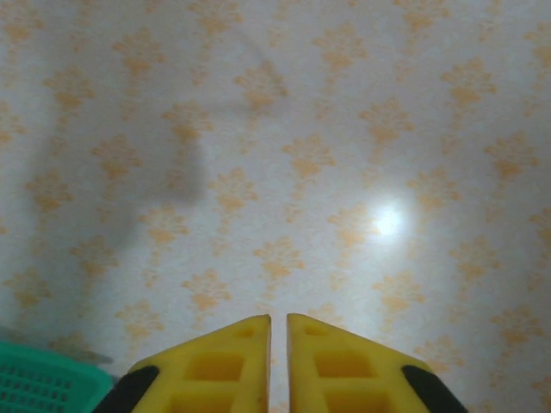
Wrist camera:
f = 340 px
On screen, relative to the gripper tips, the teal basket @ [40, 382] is lower.
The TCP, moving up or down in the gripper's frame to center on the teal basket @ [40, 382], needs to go 10.6 in down.
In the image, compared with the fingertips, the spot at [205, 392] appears lower.
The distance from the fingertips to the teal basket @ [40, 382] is 16.5 in.
